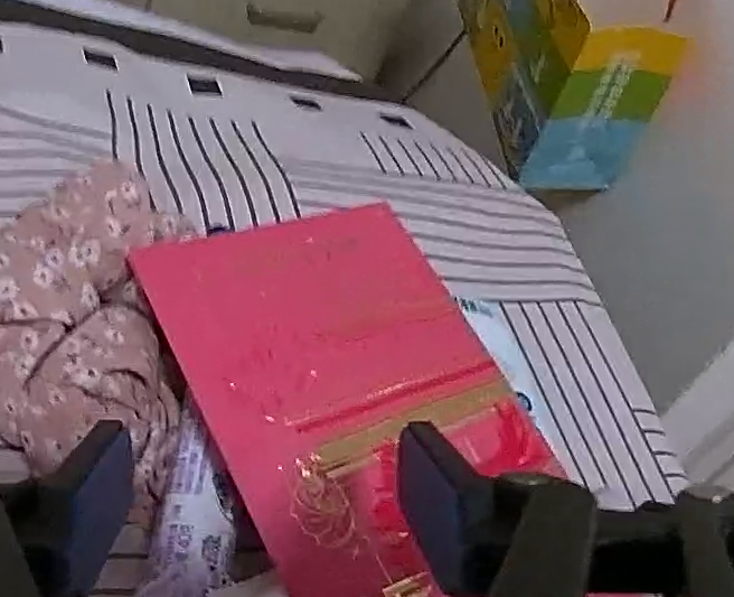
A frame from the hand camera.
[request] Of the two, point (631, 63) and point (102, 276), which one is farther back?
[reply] That's point (631, 63).
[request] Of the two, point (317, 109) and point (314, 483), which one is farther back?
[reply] That's point (317, 109).
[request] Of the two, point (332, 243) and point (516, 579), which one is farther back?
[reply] That's point (332, 243).
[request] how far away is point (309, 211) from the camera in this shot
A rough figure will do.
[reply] It's roughly 34 cm from the lens.
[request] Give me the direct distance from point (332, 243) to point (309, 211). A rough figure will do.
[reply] ~9 cm
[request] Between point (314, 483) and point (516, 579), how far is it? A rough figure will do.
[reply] ~12 cm
